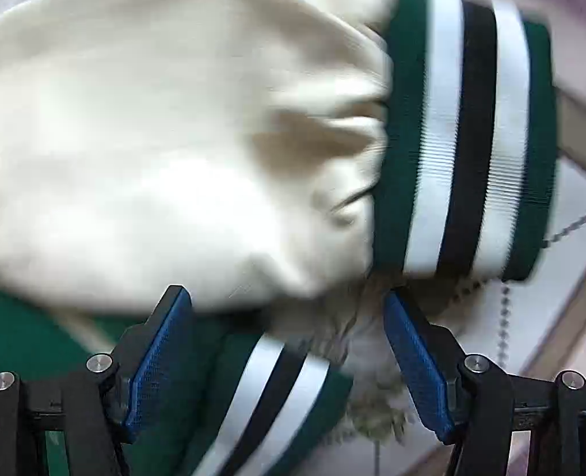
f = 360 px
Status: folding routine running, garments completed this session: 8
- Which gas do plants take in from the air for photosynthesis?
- Carbon dioxide
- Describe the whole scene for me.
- A garment with a cream sleeve and a dark green striped cuff lies across a pale patterned surface. More dark green fabric, with another striped band, is at the lower left. Two dark gripper fingers reach in from the bottom edge, and the view is somewhat blurry.
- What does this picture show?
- It shows a robot gripper over a cream and dark green garment with striped trim, lying on a light patterned surface.
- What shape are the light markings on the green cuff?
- Straight parallel stripes
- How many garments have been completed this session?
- 8 garments have been completed this session.
- So how far is the spot at column 7, row 192 from the cream sleeve near column 173, row 120?
- 8.8cm
- Quick one: depth of the cream sleeve near column 173, row 120?
- 11.4cm
